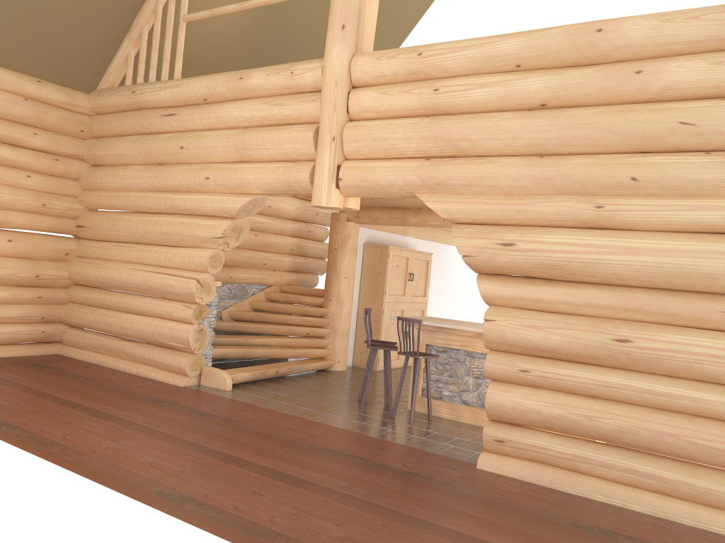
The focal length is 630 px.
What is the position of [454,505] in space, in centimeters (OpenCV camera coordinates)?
(76, 193, 518)

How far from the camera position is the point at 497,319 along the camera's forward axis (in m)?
6.32

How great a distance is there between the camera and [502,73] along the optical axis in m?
6.62

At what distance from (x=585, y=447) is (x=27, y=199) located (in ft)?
28.7

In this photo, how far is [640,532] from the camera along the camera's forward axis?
496 cm

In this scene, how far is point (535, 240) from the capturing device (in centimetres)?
613

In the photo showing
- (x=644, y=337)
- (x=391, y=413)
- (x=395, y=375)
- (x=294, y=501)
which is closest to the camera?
(x=294, y=501)

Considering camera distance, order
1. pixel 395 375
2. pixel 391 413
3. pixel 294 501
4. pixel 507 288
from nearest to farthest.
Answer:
pixel 294 501, pixel 507 288, pixel 391 413, pixel 395 375

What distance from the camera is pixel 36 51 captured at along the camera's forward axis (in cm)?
954

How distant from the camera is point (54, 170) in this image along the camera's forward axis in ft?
33.1

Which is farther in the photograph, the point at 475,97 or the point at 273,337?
the point at 273,337

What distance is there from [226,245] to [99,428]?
3300 mm

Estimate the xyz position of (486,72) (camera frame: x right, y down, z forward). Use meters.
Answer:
(1.33, -2.14, 6.74)

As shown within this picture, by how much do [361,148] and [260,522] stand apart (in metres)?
4.46

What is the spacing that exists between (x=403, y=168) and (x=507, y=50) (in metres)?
1.63

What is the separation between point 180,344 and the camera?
893cm

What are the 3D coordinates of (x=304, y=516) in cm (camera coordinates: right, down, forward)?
(-43, 181, 464)

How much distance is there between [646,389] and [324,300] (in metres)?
6.94

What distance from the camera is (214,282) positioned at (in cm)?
910

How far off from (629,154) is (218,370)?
6026 mm

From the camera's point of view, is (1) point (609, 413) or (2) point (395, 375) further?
(2) point (395, 375)

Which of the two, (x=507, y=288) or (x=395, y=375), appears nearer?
(x=507, y=288)

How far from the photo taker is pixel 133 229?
9712mm
